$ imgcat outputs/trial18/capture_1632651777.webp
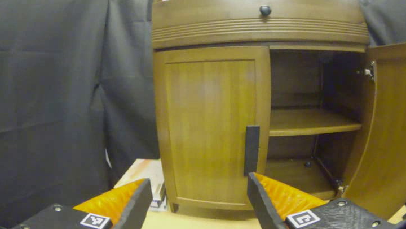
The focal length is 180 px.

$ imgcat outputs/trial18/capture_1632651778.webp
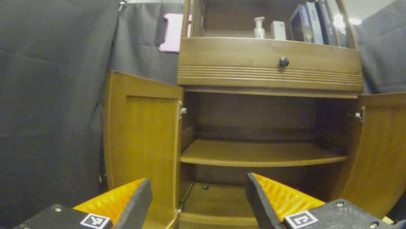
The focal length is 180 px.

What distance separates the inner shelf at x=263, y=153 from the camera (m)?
0.576
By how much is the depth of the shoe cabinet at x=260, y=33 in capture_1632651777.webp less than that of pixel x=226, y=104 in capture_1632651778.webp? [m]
0.426
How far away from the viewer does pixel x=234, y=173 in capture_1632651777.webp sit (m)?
0.468
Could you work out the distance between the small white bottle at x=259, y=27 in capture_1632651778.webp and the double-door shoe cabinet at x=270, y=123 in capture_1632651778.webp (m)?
0.482
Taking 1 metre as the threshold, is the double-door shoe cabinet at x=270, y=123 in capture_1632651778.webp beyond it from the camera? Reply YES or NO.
NO.
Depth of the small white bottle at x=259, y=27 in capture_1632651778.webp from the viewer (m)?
0.647
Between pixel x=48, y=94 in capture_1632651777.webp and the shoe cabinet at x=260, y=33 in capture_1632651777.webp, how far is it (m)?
0.951
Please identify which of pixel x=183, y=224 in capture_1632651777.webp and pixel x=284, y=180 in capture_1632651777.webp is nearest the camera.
pixel x=183, y=224 in capture_1632651777.webp
